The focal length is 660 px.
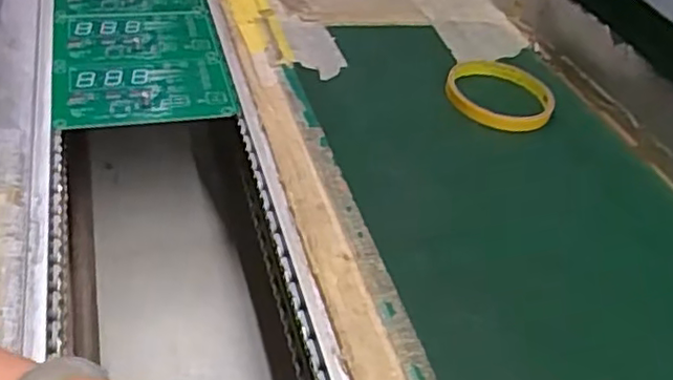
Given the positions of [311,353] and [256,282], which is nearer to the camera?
[311,353]

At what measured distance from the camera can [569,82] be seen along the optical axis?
0.561 metres

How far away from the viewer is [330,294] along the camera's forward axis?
34.4cm

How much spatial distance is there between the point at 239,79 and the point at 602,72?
28.2cm

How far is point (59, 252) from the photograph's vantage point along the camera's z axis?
36.3 cm

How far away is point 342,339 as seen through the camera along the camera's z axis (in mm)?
321

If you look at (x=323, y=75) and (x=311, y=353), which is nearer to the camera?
(x=311, y=353)

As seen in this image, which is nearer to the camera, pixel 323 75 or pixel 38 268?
pixel 38 268

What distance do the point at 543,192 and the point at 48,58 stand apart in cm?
36.9

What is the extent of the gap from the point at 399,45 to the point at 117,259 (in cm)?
28.8

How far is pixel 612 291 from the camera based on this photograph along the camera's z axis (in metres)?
0.370

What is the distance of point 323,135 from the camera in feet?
1.437

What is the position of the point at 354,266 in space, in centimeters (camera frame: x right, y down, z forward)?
(1.0, 4.1, 35.9)

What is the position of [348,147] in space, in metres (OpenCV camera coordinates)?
(0.008, -0.028, 0.444)

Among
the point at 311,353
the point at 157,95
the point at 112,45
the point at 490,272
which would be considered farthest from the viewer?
the point at 112,45

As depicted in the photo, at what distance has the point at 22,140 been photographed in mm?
411

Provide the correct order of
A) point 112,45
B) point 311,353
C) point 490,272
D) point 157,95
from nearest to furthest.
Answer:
point 311,353 < point 490,272 < point 157,95 < point 112,45

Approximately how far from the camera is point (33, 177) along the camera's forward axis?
0.385m

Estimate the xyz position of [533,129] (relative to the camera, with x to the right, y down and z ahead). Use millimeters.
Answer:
(146, -45, 494)

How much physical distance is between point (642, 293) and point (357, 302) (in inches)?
6.42

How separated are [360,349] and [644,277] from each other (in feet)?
0.589

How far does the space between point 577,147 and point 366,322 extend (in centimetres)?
24.5

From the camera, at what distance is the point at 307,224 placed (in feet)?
1.239
